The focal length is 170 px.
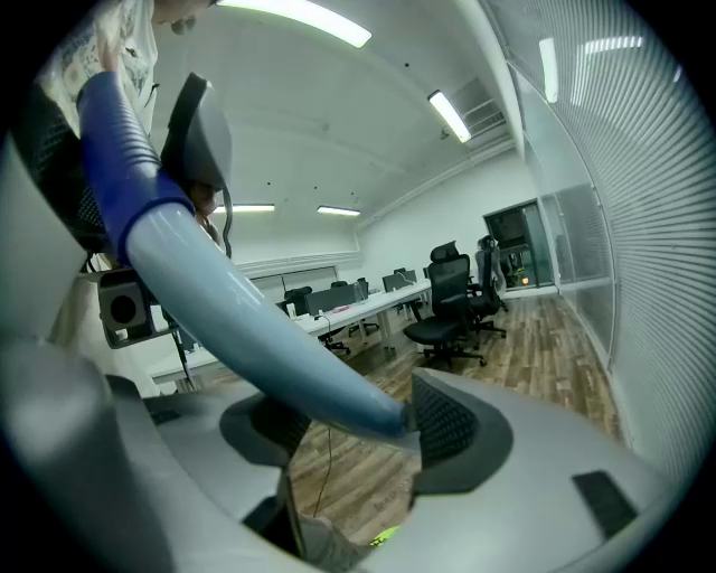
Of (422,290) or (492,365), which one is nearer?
(492,365)

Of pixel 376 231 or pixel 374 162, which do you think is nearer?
pixel 374 162

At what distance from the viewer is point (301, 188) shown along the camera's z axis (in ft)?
11.401

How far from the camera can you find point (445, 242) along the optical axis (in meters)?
3.719

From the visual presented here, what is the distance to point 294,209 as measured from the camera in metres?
4.195

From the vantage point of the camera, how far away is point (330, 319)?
1.373 metres

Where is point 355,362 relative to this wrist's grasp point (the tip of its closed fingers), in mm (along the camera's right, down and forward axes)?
(-89, 967, 2104)

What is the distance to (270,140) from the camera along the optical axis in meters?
2.022

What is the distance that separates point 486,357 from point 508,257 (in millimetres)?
2861

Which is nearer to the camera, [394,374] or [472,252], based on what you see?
[394,374]

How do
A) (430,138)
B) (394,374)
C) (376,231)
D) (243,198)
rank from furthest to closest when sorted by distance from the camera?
1. (376,231)
2. (243,198)
3. (430,138)
4. (394,374)

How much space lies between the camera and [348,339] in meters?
3.225

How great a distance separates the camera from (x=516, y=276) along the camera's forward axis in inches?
116.63

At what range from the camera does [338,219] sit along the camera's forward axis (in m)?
5.269

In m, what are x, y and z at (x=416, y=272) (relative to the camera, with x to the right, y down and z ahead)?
(1.476, -0.413, 4.445)

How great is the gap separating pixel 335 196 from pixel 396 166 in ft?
5.726

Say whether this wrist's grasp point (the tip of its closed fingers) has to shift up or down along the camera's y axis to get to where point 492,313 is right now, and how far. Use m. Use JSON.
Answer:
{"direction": "down", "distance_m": 0.241}

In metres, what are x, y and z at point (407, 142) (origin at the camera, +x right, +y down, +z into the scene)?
(0.914, -2.912, 2.719)

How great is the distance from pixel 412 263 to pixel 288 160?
3.763 meters

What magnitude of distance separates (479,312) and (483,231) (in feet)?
7.903

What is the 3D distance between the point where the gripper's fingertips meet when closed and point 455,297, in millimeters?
1329

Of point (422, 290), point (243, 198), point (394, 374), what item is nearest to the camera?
point (394, 374)

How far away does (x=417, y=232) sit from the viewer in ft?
13.630

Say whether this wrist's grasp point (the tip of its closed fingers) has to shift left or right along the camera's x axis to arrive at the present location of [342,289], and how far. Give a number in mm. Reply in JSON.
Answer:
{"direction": "left", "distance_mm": 215}

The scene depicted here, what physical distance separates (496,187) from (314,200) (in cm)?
426.4

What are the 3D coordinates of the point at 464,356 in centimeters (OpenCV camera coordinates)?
(97.5, 65.3, 140.1)

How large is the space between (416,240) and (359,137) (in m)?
2.733
